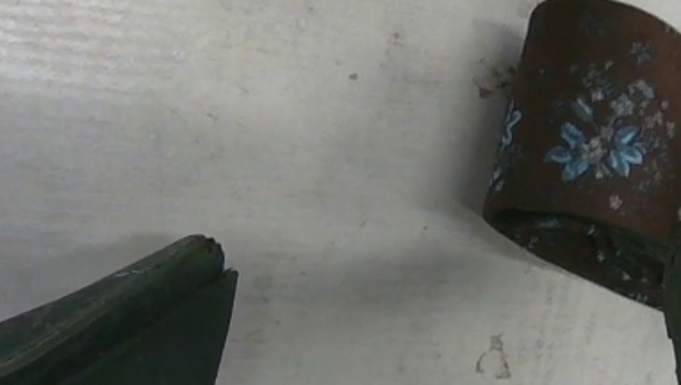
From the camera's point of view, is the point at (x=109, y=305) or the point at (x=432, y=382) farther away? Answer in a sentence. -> It's the point at (x=432, y=382).
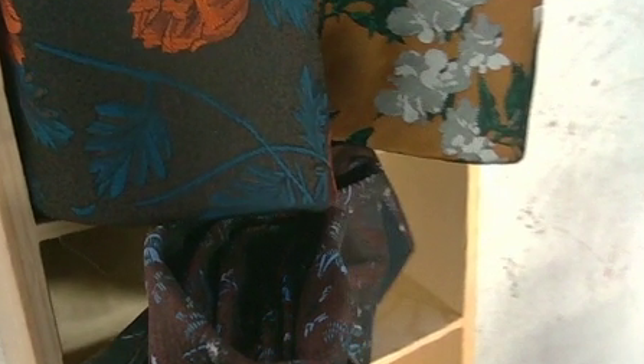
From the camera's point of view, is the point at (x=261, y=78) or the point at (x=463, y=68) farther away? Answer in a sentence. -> It's the point at (x=463, y=68).
